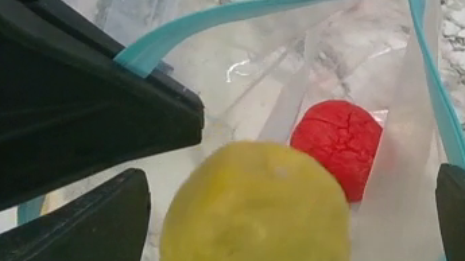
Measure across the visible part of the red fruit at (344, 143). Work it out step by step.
Physical size ≈ 5.4 cm
Endpoints: (309, 109), (370, 168)
Size in the image = √((370 - 309)² + (168 - 109)²) = 85 px
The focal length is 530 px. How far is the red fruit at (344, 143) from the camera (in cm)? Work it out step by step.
Distance from the camera = focal length × physical size / size in the image = 530 × 5.4 / 85 = 33.7 cm
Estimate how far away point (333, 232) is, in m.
0.194
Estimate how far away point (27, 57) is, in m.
0.146
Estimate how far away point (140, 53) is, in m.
0.167
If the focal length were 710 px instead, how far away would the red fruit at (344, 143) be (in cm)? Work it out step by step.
Distance from the camera = focal length × physical size / size in the image = 710 × 5.4 / 85 = 45.1 cm
